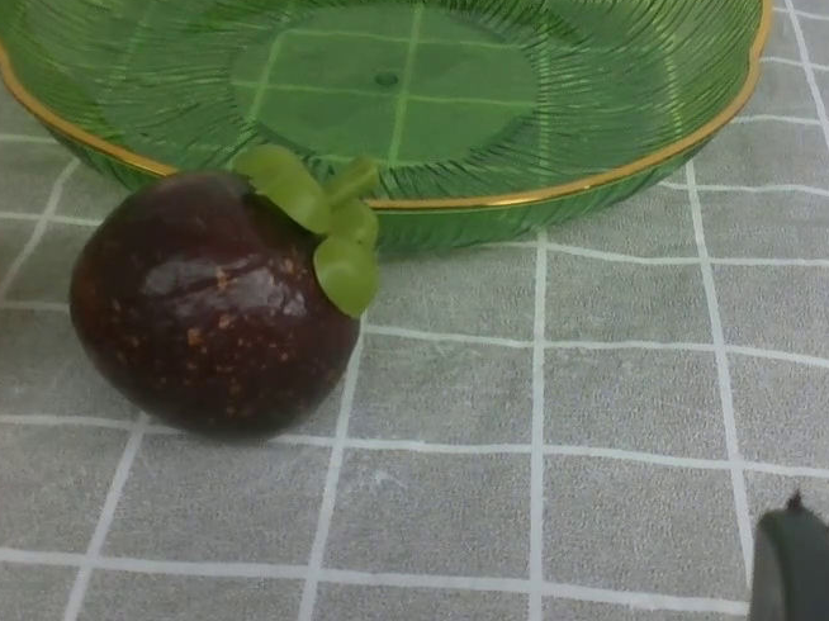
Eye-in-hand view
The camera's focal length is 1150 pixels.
Measured side to side, is the mangosteen at (222, 294) larger than 0.03 m? True or false?
=> true
depth of the plate at (441, 6)
=> roughly 0.444 m
how far away is the mangosteen at (222, 294) from the camera in this shot
=> roughly 0.244 m
The mangosteen at (222, 294) is how far from the plate at (441, 6)?
=> roughly 0.234 m
